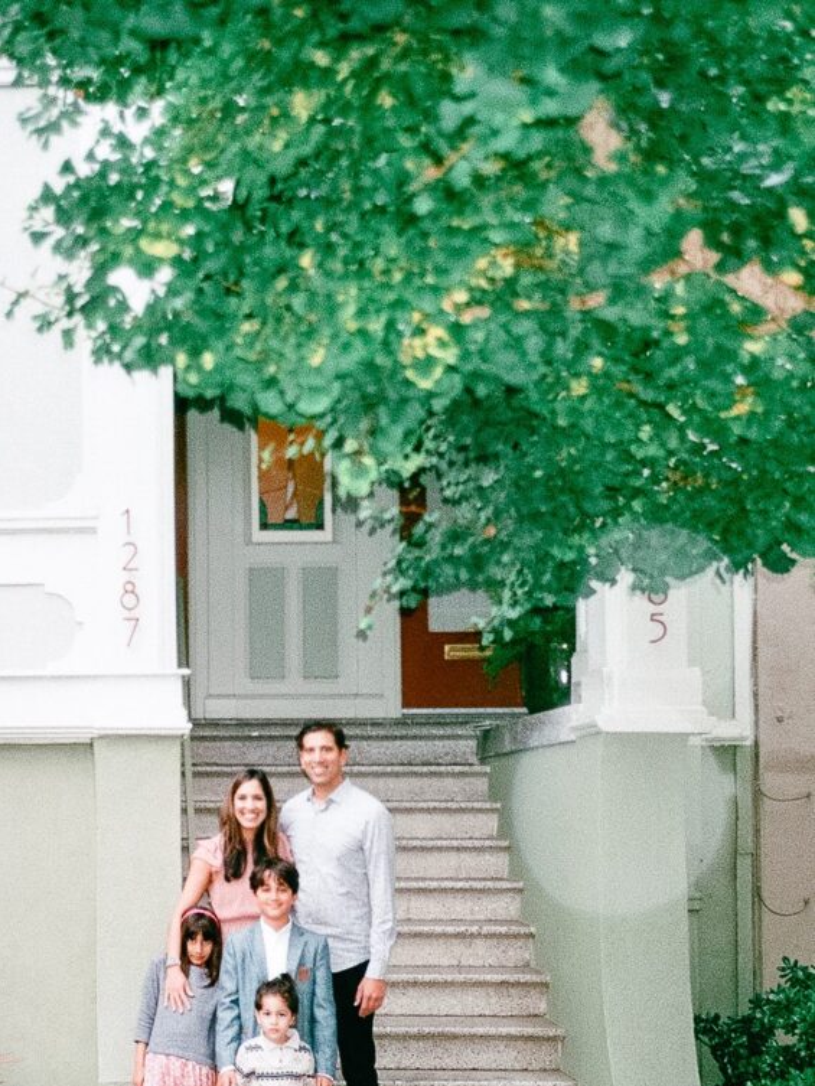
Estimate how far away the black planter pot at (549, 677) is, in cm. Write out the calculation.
Opposite edges: (546, 642), (546, 711)
Actual span: about 35.1 cm
Span in the image = 711 - 642 = 69 px
Focal length: about 1810 px
Distance from the camera = focal length * actual span / span in the image = 1810 * 35.1 / 69 = 920.7 cm
